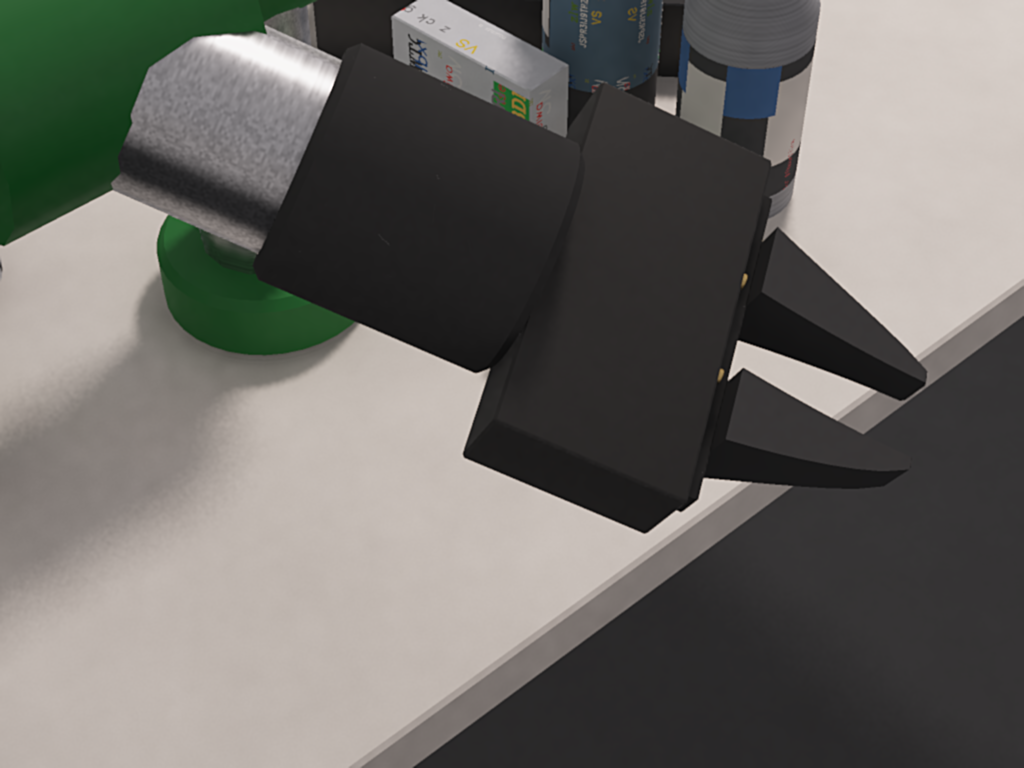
Checking: how far is the point at column 705, row 303 from the point at column 835, row 709?
(A) 101.7cm (B) 214.9cm
(A)
Checking: how far is the point at column 739, row 307 from the point at column 383, row 16?
(A) 47.6cm (B) 76.1cm
(A)
Checking: how far is the point at column 702, row 41 from the point at column 761, row 63, in cm?
2.9cm
